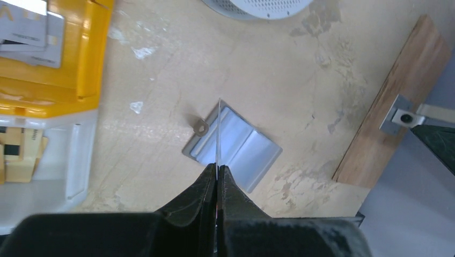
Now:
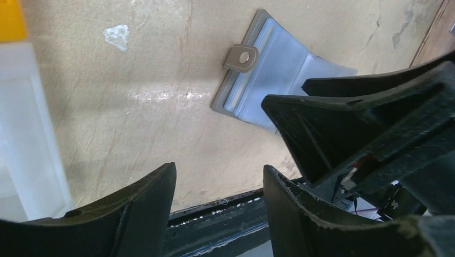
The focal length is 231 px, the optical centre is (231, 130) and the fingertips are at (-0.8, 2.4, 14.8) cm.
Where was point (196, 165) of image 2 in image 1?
[166, 187]
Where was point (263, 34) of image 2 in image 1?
[221, 115]
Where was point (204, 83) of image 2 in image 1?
[180, 137]
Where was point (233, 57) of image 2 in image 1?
[197, 126]
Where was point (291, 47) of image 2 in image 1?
[239, 125]
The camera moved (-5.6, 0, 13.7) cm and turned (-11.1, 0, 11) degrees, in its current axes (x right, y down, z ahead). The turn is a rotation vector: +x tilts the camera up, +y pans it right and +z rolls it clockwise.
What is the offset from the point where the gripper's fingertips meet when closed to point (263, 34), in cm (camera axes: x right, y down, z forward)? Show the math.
In image 1: (221, 115)
Lens distortion: small
With the camera's turn undone = (221, 115) rotated by (11.1, 0, -11) degrees = (214, 71)
Disparity in x = 214 - 263 = -49 px
Pixels from centre = 214 - 231 = -17 px
Depth = (focal length * move right - pixels from centre * move ahead) / disparity = (231 * (-5.6) - (-17) * 13.7) / (-49) = (-1293.6 - (-232.9)) / (-49) = -1060.7 / (-49) = 21.6 cm
Right of the camera = (x - centre x) * depth / focal length = (263 - 231) * 21.6 / 231 = 3.0 cm
Down from the camera = (y - centre y) * depth / focal length = (34 - 130) * 21.6 / 231 = -9.0 cm
From the fingertips = (right, down, depth) - fingertips = (3.0, -9.0, 21.6) - (-0.8, 2.4, 14.8) = (3.8, -11.4, 6.8) cm
Would the fingertips close on that exact spot? no
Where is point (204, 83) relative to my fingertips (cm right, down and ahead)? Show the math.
In image 1: (180, 137)
Lens distortion: small
With the camera's turn undone = (180, 137) rotated by (11.1, 0, -11) degrees = (178, 102)
Disparity in x = 178 - 204 = -26 px
Pixels from centre = 178 - 231 = -53 px
Depth = (focal length * move right - pixels from centre * move ahead) / disparity = (231 * (-5.6) - (-53) * 13.7) / (-26) = (-1293.6 - (-726.1)) / (-26) = -567.5 / (-26) = 21.8 cm
Right of the camera = (x - centre x) * depth / focal length = (204 - 231) * 21.8 / 231 = -2.5 cm
Down from the camera = (y - centre y) * depth / focal length = (83 - 130) * 21.8 / 231 = -4.4 cm
From the fingertips = (right, down, depth) - fingertips = (-2.5, -4.4, 21.8) - (-0.8, 2.4, 14.8) = (-1.7, -6.8, 7.0) cm
Would the fingertips close on that exact spot? no
